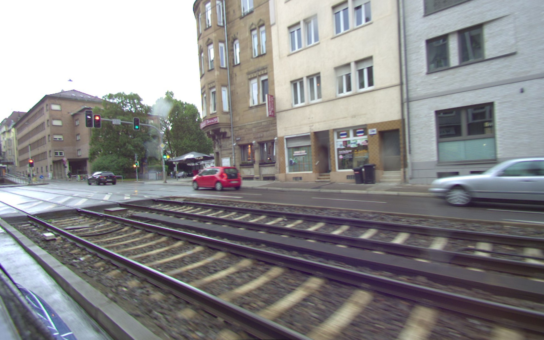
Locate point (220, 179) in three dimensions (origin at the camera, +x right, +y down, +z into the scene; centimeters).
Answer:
(-281, 62, 1666)

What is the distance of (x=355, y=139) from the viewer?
645 inches

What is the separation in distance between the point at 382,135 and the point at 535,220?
10.0 meters

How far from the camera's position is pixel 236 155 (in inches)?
899

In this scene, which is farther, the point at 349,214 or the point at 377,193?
the point at 377,193

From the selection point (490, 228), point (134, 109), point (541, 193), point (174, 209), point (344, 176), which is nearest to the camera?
point (490, 228)

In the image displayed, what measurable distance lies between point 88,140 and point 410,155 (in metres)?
64.2

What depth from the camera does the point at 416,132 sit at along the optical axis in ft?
45.7

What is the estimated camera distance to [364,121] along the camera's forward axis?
15.8 m

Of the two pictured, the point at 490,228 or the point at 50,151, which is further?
the point at 50,151

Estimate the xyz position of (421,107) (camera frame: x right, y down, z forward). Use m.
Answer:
(7.47, -2.92, 13.76)

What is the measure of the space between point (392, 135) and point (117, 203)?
1413 centimetres

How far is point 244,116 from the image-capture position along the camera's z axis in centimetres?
2201

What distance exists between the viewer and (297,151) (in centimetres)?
1937

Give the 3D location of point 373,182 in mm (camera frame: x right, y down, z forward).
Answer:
(5634, 715, 15020)

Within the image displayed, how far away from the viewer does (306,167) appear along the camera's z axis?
18.8 metres

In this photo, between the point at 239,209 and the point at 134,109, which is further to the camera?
the point at 134,109

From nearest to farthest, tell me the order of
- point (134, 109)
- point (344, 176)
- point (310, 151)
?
point (344, 176), point (310, 151), point (134, 109)

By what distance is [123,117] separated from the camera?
50.9 metres

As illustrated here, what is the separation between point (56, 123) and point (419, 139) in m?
74.2

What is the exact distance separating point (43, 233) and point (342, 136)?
47.6 feet

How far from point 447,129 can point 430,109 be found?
47.8 inches

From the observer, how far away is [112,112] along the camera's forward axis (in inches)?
1932
